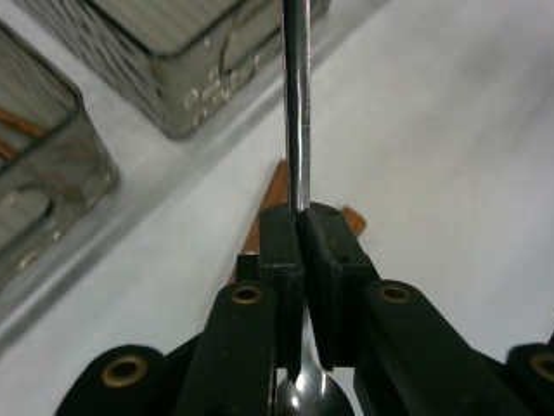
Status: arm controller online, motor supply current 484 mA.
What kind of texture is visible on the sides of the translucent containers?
The sides of the containers have a ridged, wavy texture.
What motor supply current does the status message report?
The reported motor supply current is 484 mA.
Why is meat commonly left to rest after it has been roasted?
Resting allows the meat to retain more of its juices when it is carved.
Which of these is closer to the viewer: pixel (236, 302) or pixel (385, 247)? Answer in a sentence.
Of pixel (385, 247) and pixel (236, 302), the one nearer the lens is pixel (236, 302).
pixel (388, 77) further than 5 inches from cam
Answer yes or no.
Yes.
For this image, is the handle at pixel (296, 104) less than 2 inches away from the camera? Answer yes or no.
No.
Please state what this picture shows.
The picture shows a black robotic gripper holding a shiny metal spoon above a white surface, with translucent grey containers nearby.
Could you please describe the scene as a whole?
A black gripper with brass-coloured rings at its joints holds a metal spoon over a white surface. Brown, wood-like pieces lie beneath the gripper. Two translucent grey containers stand towards the upper left, and one of them has brown items inside.
